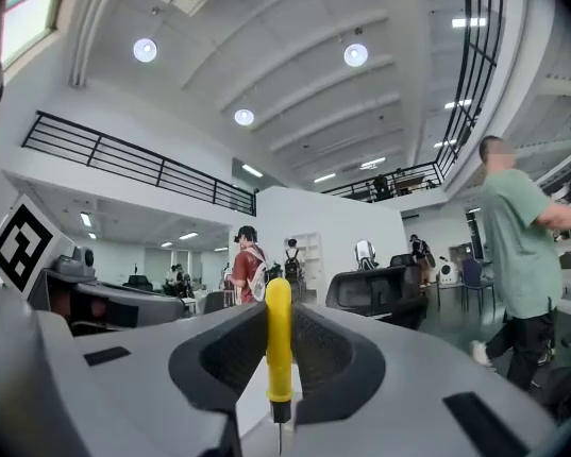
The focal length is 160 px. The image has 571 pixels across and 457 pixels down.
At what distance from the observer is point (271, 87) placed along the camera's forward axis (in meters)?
3.906

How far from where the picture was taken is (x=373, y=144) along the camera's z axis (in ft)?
19.932

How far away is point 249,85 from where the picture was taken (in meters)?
3.694

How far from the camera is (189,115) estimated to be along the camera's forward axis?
12.007 ft

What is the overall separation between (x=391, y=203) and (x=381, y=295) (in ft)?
15.563

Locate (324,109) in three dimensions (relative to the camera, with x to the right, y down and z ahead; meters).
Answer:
(1.384, -4.113, 4.748)

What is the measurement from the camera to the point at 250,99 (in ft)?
13.854

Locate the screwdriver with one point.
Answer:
(276,340)

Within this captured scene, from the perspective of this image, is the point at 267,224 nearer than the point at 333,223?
No

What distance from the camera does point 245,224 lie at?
185.74 inches

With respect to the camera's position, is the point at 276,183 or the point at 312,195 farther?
the point at 276,183

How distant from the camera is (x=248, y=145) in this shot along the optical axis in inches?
218.25

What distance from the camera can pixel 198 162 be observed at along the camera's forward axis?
3.941 meters

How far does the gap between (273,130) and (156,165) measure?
169.96 inches

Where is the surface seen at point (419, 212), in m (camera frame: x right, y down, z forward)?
(4.266, -0.511, 4.261)

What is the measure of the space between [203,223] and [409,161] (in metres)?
8.201

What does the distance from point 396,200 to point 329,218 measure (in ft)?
7.500

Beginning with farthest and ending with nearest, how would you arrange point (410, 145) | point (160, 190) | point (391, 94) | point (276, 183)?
1. point (276, 183)
2. point (410, 145)
3. point (391, 94)
4. point (160, 190)
